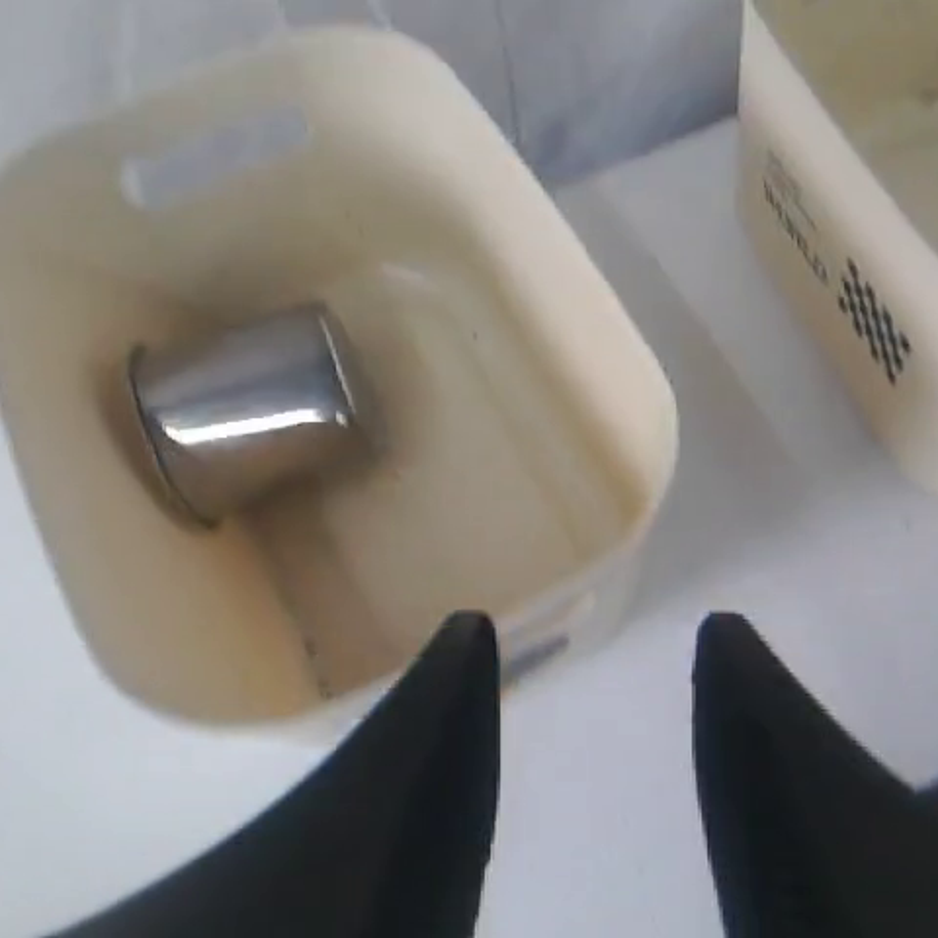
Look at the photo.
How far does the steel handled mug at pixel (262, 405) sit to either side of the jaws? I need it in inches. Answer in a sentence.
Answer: The arm's lateral step to align the jaws with the steel handled mug at pixel (262, 405) is 5.0 inches left.
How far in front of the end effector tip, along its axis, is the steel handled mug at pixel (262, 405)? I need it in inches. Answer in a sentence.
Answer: The approach-axis offset between the TCP and the steel handled mug at pixel (262, 405) is 10.1 inches.
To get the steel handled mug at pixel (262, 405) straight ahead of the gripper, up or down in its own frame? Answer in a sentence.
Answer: For pointing at the steel handled mug at pixel (262, 405), the required vertical shift in the gripper's frame is down.
